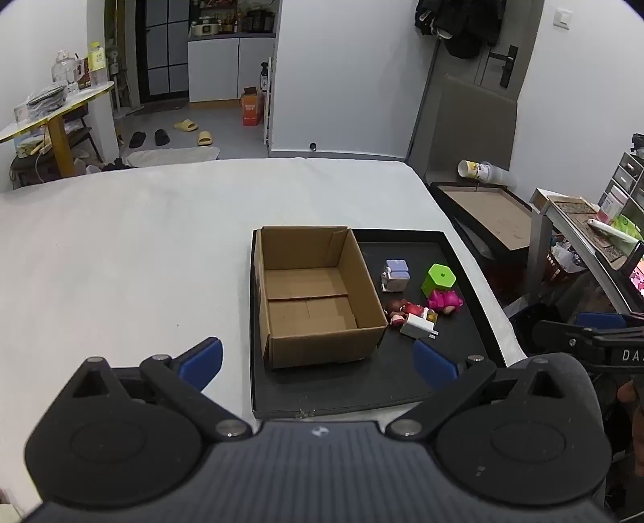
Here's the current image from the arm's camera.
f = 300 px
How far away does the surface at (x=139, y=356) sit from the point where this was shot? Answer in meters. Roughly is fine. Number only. 0.39
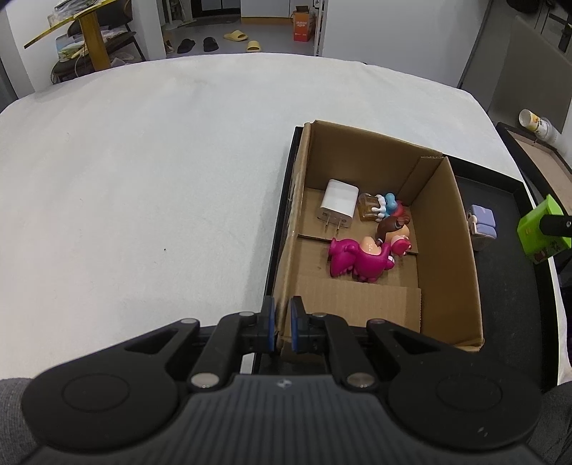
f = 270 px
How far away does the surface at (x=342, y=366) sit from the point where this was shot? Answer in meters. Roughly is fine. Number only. 0.06
